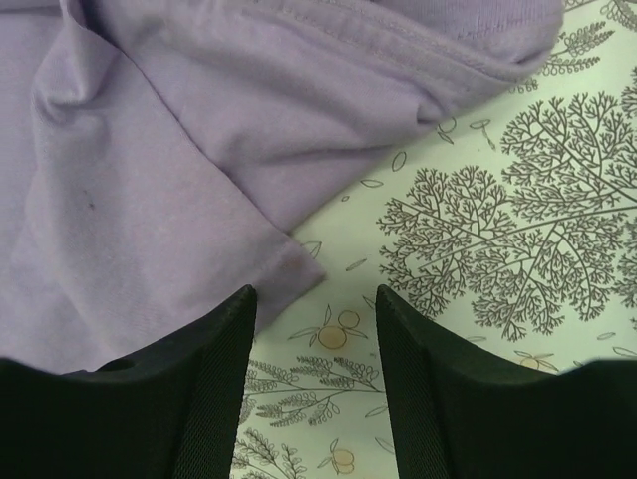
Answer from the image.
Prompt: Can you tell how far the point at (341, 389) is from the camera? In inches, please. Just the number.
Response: 6.5

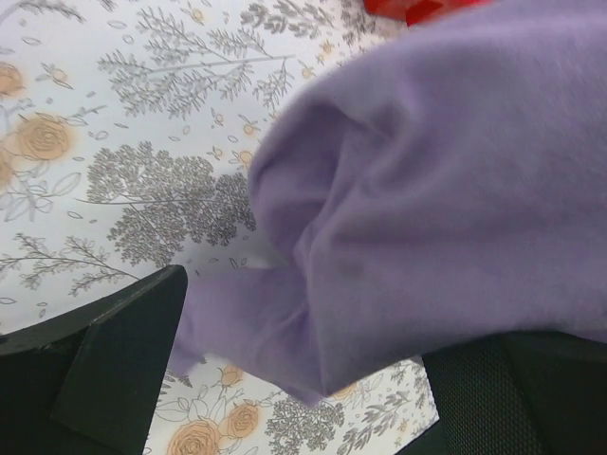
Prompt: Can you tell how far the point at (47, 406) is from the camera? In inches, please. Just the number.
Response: 2.7

